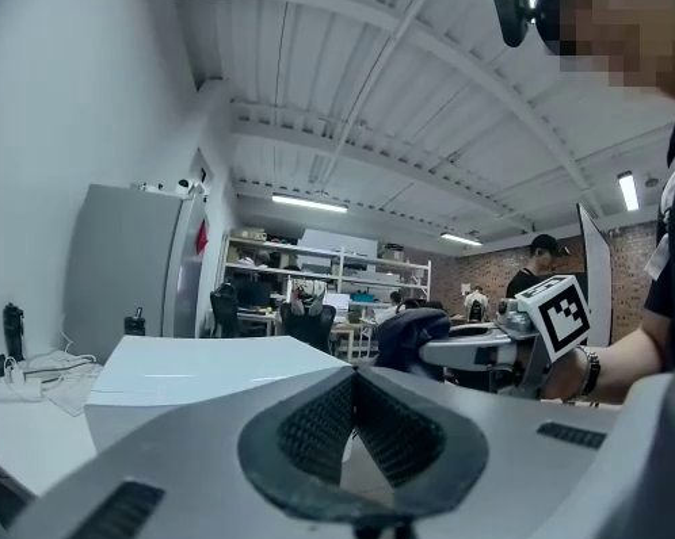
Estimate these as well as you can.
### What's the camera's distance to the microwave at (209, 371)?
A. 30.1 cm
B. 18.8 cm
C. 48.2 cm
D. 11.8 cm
A.

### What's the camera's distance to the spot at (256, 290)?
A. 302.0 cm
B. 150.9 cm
A.

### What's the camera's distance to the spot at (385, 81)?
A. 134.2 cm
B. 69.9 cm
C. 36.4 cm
A.

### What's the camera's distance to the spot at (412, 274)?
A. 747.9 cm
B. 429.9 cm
B.

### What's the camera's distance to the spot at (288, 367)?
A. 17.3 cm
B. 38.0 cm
B.

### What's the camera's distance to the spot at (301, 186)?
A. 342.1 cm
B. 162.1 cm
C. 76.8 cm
A.

